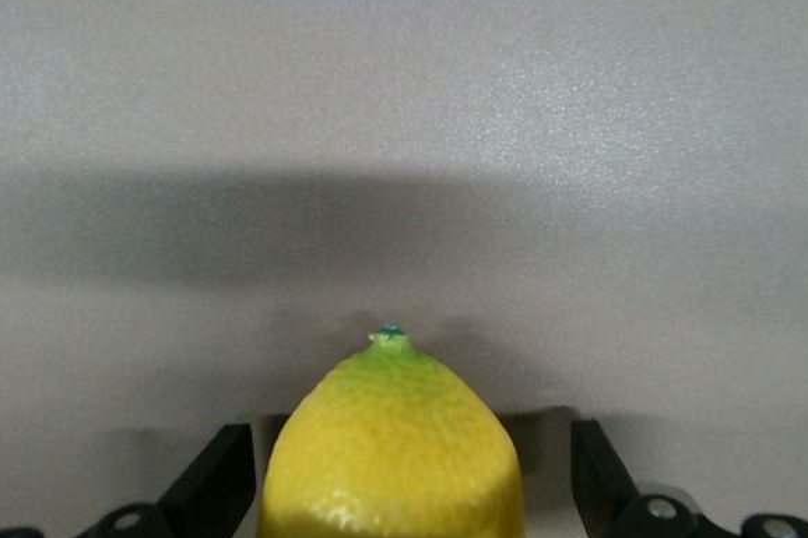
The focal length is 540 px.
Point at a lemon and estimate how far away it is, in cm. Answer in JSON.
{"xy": [394, 471], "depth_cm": 10.5}
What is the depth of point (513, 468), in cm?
12.1
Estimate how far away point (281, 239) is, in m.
0.145
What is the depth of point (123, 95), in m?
0.140
